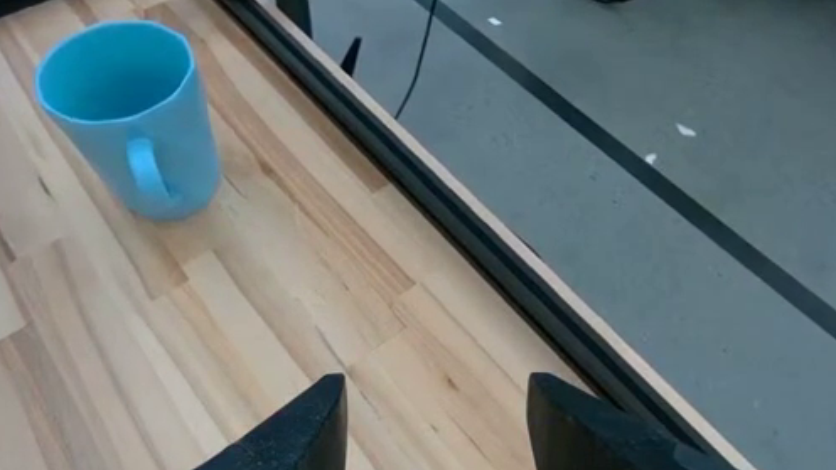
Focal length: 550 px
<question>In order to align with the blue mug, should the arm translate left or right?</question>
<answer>I'm going with left.</answer>
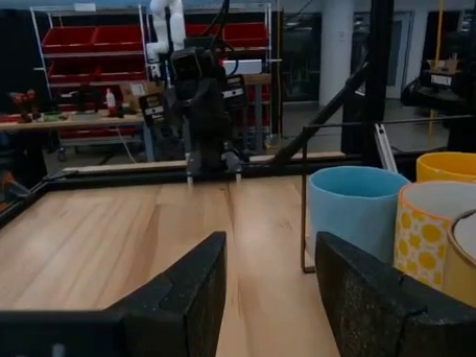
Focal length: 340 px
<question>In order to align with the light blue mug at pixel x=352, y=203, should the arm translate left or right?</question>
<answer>I'm going with right.</answer>
